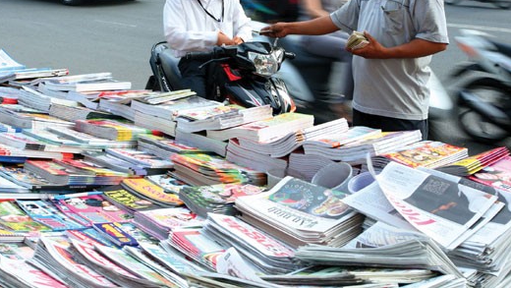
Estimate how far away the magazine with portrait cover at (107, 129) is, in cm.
378.9
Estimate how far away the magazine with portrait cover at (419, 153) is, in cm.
279.7
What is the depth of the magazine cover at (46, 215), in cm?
279.7
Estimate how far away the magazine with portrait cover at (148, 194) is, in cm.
295.5
